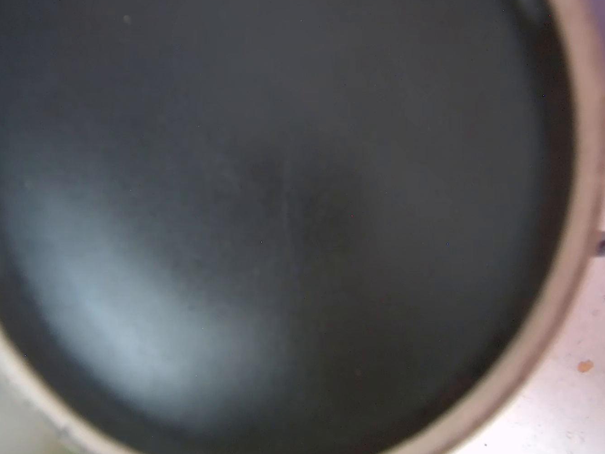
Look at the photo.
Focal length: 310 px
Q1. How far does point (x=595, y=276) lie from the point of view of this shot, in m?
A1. 0.166m

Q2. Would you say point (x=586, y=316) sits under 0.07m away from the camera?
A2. Nope

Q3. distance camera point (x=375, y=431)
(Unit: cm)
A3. 5.1cm

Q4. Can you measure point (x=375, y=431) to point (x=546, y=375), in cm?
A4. 17.1cm

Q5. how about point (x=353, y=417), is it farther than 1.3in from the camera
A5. Yep

